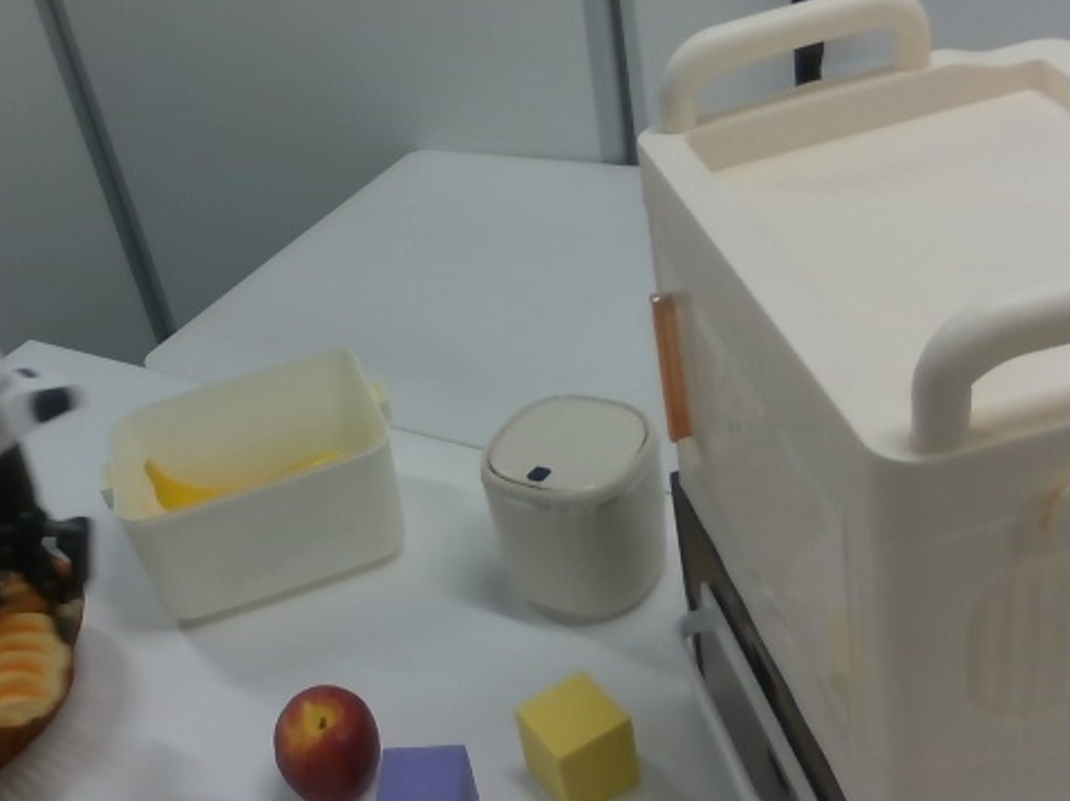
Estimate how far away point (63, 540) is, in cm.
100.6
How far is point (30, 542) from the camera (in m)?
1.00
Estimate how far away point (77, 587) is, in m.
1.02
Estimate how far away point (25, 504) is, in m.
0.99
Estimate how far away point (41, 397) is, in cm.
97.0
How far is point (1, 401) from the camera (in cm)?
94.5
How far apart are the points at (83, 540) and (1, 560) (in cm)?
6.6
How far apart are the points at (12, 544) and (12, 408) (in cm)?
11.1
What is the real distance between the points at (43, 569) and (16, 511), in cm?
6.3
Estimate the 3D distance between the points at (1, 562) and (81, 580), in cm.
6.2
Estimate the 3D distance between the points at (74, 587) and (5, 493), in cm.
9.6
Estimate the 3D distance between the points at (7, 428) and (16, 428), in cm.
0.8
